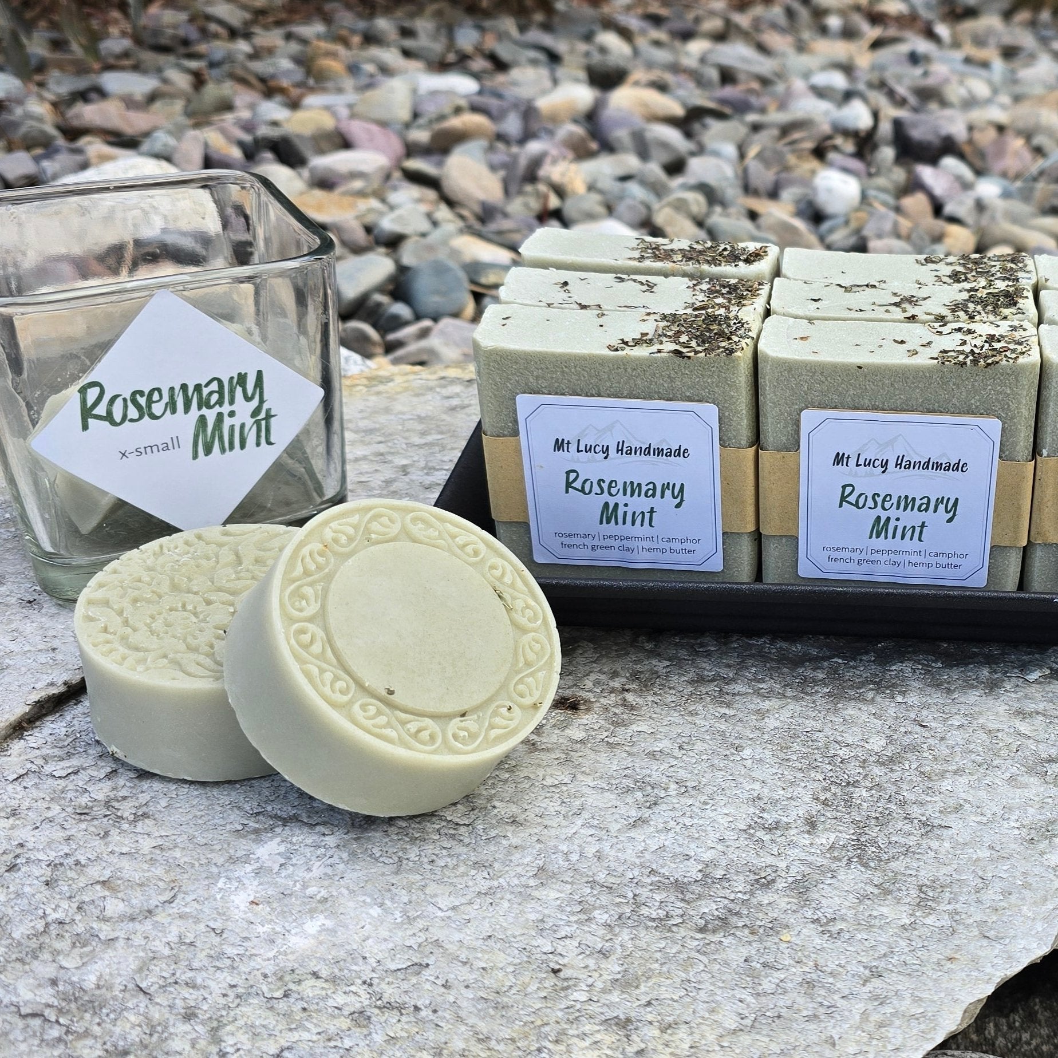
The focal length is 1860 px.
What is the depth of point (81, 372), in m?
0.485
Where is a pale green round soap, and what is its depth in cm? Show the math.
Location: (390, 658)
Opposite edges: (235, 706), (549, 607)
Size in pixels = √((549 - 235)² + (706 - 607)²) = 329 px
True size ≈ 7.4 cm
Distance from the camera = focal length · true size / size in pixels = 1860 · 7.4 / 329 = 41.8 cm
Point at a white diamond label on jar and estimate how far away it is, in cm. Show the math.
Location: (178, 416)
Opposite edges: (32, 447), (320, 389)
Size in pixels = √((320 - 32)² + (447 - 389)²) = 294 px
True size ≈ 7.7 cm
Distance from the camera = focal length · true size / size in pixels = 1860 · 7.7 / 294 = 48.7 cm
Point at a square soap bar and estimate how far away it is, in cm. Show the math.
Location: (628, 376)
Opposite edges: (474, 339), (756, 436)
Size in pixels = √((756 - 474)² + (436 - 339)²) = 298 px
True size ≈ 7.4 cm
Distance from the camera = focal length · true size / size in pixels = 1860 · 7.4 / 298 = 46.2 cm
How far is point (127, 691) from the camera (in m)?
0.427
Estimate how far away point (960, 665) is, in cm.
47.5
